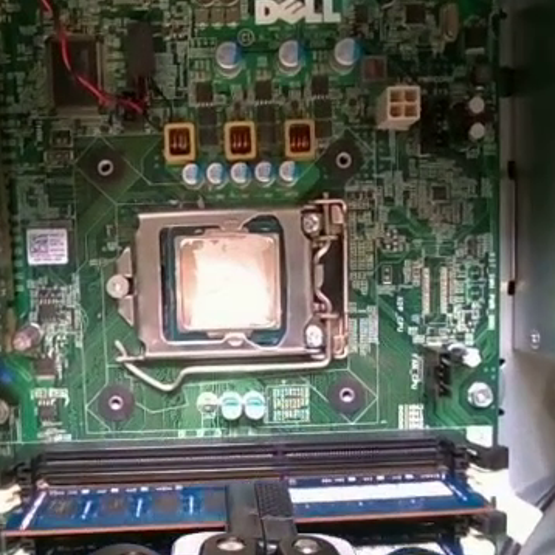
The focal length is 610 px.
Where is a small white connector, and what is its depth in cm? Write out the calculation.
Location: (399, 104)
Edge pixels: (399, 86), (399, 130)
Size in pixels = 130 − 86 = 44 px
Physical size ≈ 1.3 cm
Depth = focal length × physical size ÷ size in pixels = 610 × 1.3 ÷ 44 = 18.0 cm
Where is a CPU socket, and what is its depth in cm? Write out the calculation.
Location: (241, 287)
Edge pixels: (118, 304), (346, 286)
Size in pixels = √((346 − 118)² + (304 − 286)²) = 229 px
Physical size ≈ 7.3 cm
Depth = focal length × physical size ÷ size in pixels = 610 × 7.3 ÷ 229 = 19.4 cm
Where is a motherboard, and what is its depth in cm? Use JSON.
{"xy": [179, 179], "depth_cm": 19.3}
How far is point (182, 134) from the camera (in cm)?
18.8
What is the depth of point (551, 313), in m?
0.184
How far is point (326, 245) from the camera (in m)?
0.192
